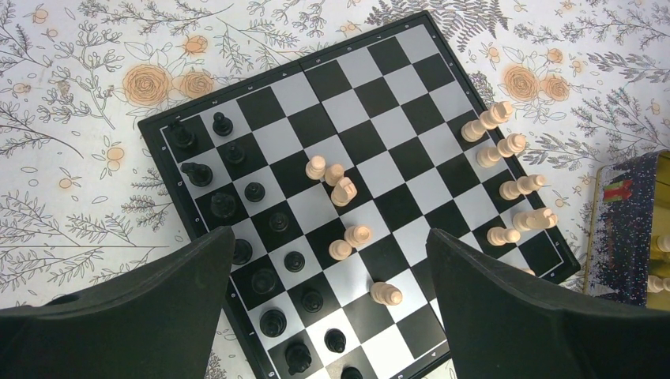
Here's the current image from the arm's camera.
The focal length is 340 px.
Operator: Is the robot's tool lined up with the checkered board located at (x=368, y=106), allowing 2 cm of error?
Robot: No
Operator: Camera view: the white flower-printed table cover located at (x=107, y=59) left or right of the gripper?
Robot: left
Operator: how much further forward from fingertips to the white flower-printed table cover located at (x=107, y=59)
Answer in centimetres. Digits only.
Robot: 19.2
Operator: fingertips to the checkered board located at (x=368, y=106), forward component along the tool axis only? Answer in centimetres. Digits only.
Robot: 16.9
